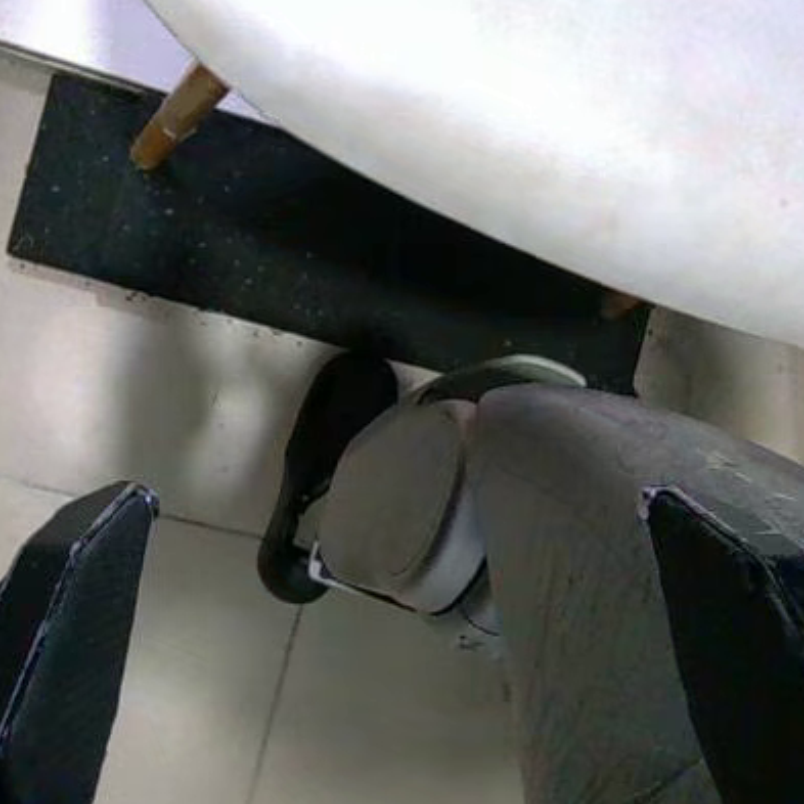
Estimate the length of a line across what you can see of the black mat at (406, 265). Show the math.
Actual span: about 47.7 cm
Edge pixels: (32, 160), (640, 331)
Apparent span = sqrt((640 - 32)^2 + (331 - 160)^2) = 632 px
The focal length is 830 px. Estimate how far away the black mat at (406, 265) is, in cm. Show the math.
Distance from the camera = focal length * actual span / apparent span = 830 * 47.7 / 632 = 62.6 cm
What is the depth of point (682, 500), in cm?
10.5
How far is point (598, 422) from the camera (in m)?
0.242
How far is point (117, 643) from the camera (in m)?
0.097
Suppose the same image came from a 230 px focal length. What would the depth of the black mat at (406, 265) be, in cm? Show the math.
Distance from the camera = focal length * actual span / apparent span = 230 * 47.7 / 632 = 17.4 cm
